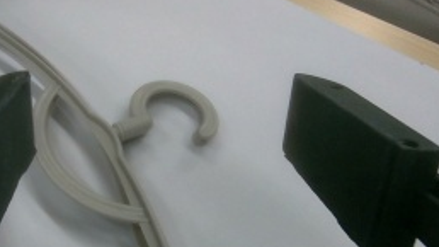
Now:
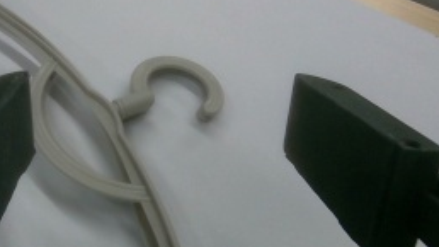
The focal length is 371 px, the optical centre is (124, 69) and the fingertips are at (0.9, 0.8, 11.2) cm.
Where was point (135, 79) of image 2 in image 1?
[134, 103]
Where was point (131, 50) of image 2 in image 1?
[130, 74]
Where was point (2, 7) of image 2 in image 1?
[6, 30]
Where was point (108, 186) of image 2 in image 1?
[107, 207]
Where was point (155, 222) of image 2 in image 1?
[152, 243]
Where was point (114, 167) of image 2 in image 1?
[114, 189]
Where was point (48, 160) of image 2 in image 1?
[51, 181]
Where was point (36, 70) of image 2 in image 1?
[40, 93]
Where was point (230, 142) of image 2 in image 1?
[225, 165]
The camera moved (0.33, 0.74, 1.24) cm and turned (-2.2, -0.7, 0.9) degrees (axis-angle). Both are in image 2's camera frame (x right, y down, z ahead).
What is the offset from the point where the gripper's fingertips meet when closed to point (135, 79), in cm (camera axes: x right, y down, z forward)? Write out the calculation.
Match in image 1: (134, 103)
Lens distortion: small
Corrected for the turn = (134, 103) rotated by (2.2, 0.7, -0.9) degrees = (139, 88)
Disparity in y = 88 - 79 = 9 px, too small to triangulate
Depth ~ 26.7 cm
Right of the camera = (x - centre x) * depth / focal length = (135 - 124) * 26.7 / 371 = 0.8 cm
Down from the camera = (y - centre y) * depth / focal length = (79 - 69) * 26.7 / 371 = 0.7 cm
Offset = (right, down, depth) - fingertips = (0.8, 0.7, 26.7) - (0.9, 0.8, 11.2) = (-0.1, -0.1, 15.5) cm
Is that point where the fingertips would close? no
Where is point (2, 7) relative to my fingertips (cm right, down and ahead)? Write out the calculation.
Match in image 1: (6, 30)
Lens distortion: small
Corrected for the turn = (6, 30) rotated by (2.2, 0.7, -0.9) degrees = (10, 18)
Disparity in y = 18 - 7 = 11 px
Pixels from centre = 18 - 69 = -51 px
Depth = (focal length * move down - pixels from centre * move ahead) / disparity = (371 * 0.74 - (-51) * 1.24) / 11 = (274.54 - (-63.24)) / 11 = 337.78 / 11 = 30.7 cm
Right of the camera = (x - centre x) * depth / focal length = (2 - 124) * 30.7 / 371 = -10.1 cm
Down from the camera = (y - centre y) * depth / focal length = (7 - 69) * 30.7 / 371 = -5.1 cm
Offset = (right, down, depth) - fingertips = (-10.1, -5.1, 30.7) - (0.9, 0.8, 11.2) = (-11.0, -5.9, 19.5) cm
Is that point where the fingertips would close? no
